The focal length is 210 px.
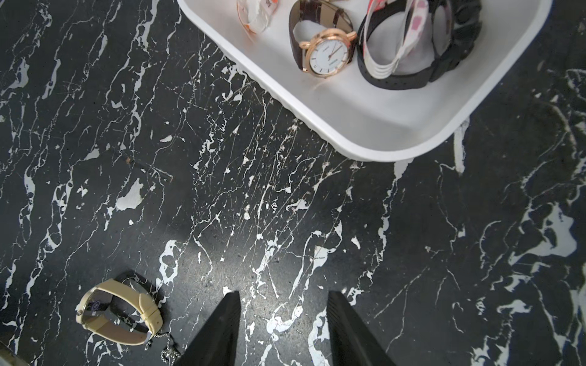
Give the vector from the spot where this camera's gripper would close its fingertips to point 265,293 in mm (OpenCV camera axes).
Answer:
(-20, 48, 105)

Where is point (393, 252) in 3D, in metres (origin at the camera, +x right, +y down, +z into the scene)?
(0.097, 0.057, 0.184)

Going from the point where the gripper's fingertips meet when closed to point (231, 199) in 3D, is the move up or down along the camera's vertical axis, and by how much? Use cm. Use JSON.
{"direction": "up", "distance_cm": 3.6}

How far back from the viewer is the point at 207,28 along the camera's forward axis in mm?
155

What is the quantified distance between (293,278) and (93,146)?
0.27 metres

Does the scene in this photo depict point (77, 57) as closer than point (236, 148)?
No

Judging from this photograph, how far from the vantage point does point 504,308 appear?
16.7 centimetres

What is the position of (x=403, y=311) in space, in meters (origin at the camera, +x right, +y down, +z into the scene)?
(0.103, 0.104, 0.179)

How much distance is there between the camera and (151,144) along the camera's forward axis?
233mm

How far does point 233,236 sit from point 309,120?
5.23 inches

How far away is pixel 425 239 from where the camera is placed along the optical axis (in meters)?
0.18

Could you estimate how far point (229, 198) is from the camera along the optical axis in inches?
8.39

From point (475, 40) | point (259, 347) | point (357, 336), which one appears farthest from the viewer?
point (259, 347)

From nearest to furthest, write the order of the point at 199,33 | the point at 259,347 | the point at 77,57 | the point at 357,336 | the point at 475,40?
the point at 357,336, the point at 475,40, the point at 259,347, the point at 199,33, the point at 77,57

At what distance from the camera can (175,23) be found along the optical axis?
240 mm

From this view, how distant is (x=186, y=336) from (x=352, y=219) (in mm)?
202

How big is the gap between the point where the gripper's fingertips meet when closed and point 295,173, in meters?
0.12

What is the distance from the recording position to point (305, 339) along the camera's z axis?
19.1 cm

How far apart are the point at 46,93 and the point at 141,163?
171 millimetres

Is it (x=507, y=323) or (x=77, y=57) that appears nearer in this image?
(x=507, y=323)

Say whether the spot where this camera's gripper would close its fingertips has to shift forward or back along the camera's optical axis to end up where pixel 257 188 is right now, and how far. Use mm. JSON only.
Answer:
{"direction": "forward", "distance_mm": 114}

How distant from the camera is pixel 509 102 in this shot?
0.18m

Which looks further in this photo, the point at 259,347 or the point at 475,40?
the point at 259,347

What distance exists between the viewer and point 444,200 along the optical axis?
18.1 centimetres

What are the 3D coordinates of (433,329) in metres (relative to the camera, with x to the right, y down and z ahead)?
(0.126, 0.115, 0.174)

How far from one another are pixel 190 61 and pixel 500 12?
0.28 metres

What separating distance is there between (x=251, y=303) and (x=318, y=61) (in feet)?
0.72
